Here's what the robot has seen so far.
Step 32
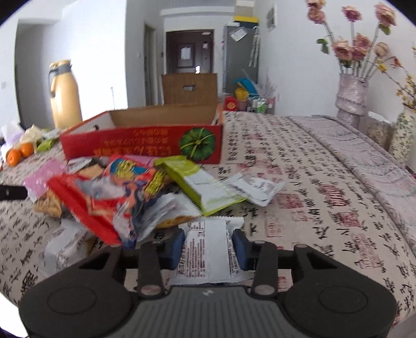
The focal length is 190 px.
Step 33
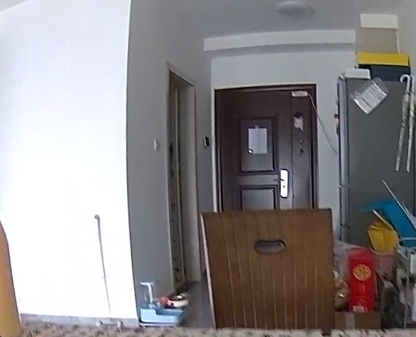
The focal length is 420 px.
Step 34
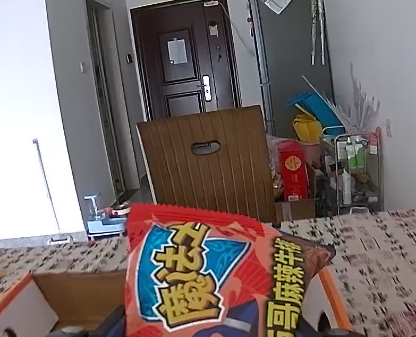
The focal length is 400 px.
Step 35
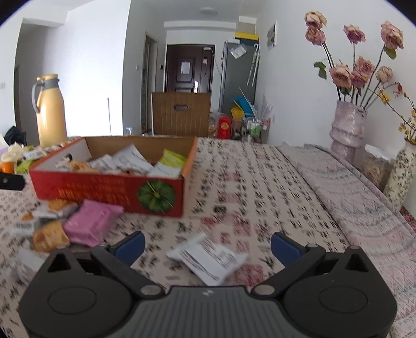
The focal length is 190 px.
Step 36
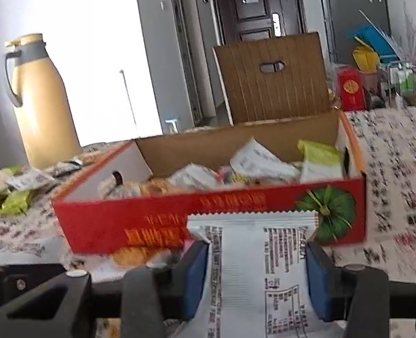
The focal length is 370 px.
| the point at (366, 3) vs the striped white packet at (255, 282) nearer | the striped white packet at (255, 282) |
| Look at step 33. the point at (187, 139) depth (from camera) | 434.1 cm |
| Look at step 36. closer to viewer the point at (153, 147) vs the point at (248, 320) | the point at (248, 320) |
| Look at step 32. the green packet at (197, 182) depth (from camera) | 24.0 cm |
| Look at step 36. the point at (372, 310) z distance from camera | 7.0 cm |
